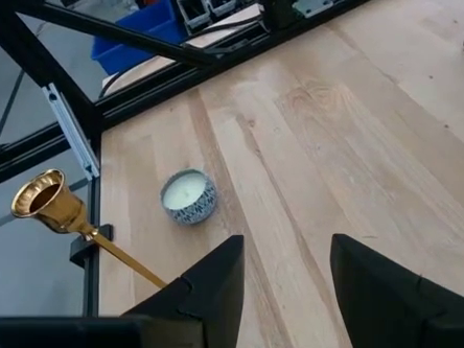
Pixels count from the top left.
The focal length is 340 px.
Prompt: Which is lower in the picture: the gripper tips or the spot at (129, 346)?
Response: The spot at (129, 346)

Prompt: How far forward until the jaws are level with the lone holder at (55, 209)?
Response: Around 7.2 cm

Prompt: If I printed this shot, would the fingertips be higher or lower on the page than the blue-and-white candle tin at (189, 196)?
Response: Lower

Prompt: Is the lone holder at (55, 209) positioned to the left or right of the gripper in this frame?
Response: Left

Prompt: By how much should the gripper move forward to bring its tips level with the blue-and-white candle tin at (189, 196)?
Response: Around 24.7 cm

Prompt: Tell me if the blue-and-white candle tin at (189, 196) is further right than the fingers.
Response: No

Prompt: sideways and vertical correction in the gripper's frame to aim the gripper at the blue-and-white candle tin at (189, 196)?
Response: Left 8.1 cm; down 8.1 cm

